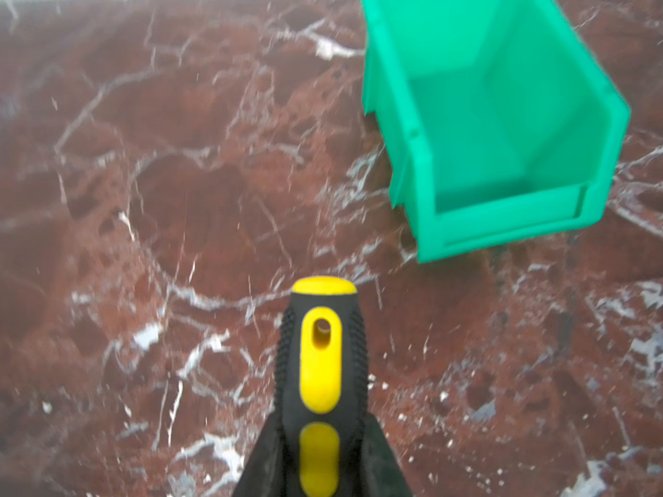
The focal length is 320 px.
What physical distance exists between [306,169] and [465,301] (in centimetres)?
15.7

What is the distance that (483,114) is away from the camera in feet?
0.916

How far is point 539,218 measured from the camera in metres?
0.210

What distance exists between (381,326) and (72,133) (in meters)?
0.331

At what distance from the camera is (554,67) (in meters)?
0.213

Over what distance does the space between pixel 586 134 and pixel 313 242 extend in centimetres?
18.6

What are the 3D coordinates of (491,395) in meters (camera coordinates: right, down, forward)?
(0.101, 0.088, 0.209)

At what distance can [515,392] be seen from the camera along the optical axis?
210mm

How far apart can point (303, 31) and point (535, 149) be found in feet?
0.802

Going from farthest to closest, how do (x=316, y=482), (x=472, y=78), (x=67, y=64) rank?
(x=67, y=64) → (x=472, y=78) → (x=316, y=482)

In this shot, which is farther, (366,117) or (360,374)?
(366,117)

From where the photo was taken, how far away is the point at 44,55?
33.2 cm

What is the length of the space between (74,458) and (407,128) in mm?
288

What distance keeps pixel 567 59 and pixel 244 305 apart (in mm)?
259

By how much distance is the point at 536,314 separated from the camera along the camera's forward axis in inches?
8.87

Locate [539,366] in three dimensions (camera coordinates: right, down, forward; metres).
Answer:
(0.134, 0.072, 0.214)

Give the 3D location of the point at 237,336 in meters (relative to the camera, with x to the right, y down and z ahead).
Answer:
(-0.068, 0.059, 0.226)

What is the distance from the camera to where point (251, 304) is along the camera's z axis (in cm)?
23.4

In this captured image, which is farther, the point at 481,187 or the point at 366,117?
the point at 366,117

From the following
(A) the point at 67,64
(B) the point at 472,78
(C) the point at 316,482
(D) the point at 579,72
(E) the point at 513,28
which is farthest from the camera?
(A) the point at 67,64

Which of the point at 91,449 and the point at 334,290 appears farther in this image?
the point at 91,449

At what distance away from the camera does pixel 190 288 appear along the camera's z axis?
0.785ft

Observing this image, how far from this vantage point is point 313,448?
0.250ft
